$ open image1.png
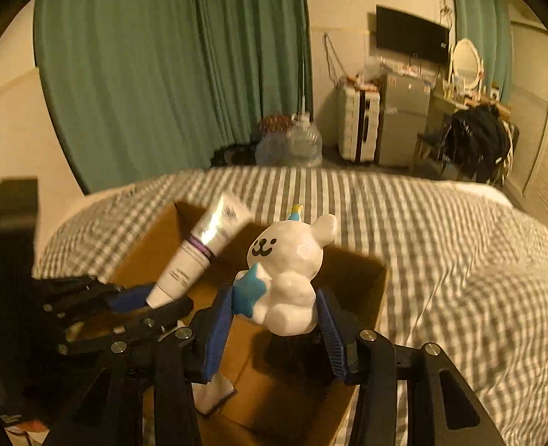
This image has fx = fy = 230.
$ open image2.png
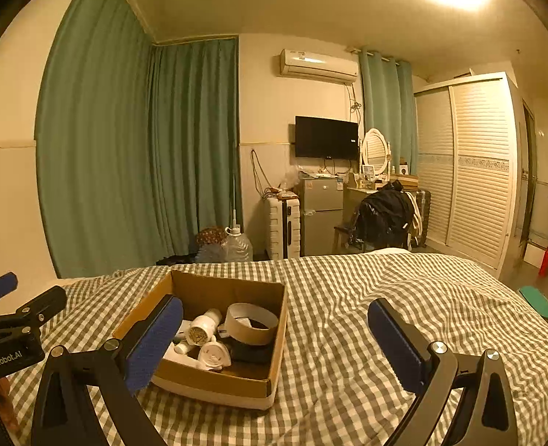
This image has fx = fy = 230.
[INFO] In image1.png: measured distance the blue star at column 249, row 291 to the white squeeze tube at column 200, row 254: 0.08 m
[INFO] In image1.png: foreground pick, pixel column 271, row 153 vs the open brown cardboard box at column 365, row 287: the open brown cardboard box at column 365, row 287
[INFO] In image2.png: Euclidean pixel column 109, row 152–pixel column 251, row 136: 1.37 m
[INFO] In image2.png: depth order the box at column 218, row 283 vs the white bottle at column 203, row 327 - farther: the box
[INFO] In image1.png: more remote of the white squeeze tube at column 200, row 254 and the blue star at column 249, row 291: the white squeeze tube
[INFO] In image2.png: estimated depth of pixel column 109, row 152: 1.11 m
